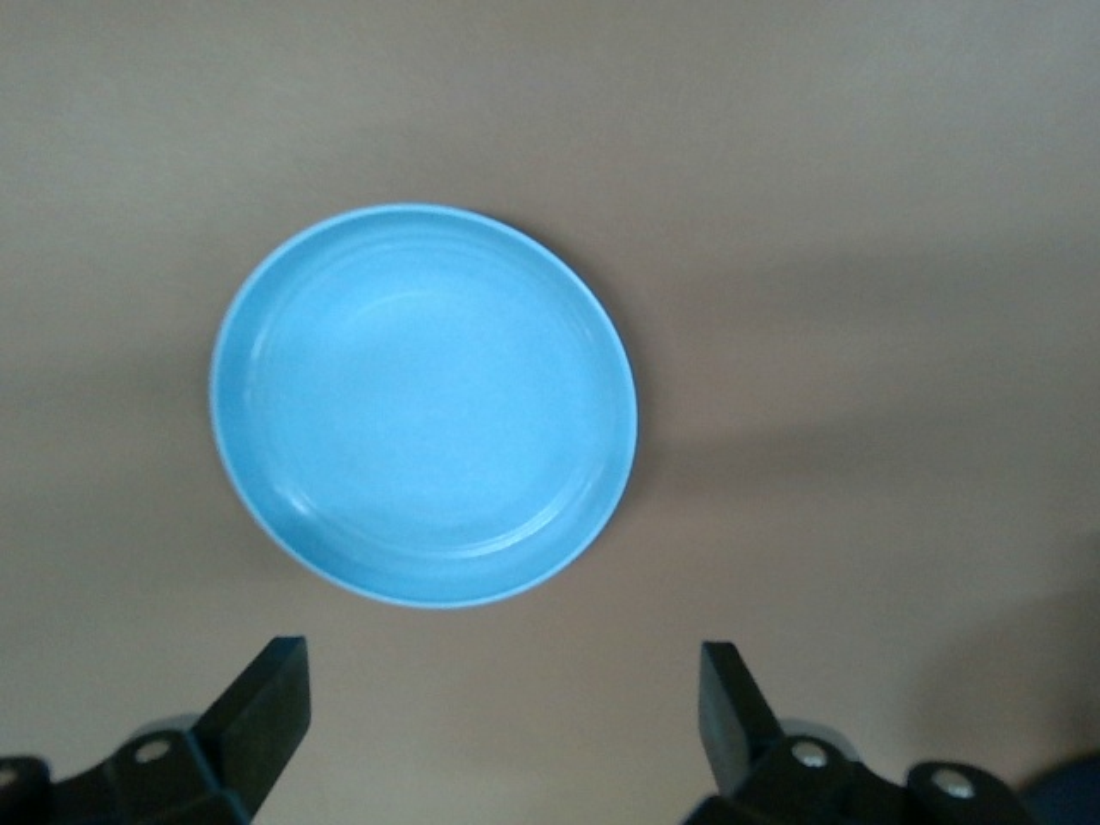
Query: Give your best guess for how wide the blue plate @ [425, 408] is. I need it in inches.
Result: Around 7.9in.
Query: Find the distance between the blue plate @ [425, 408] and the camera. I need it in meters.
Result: Around 0.326m.
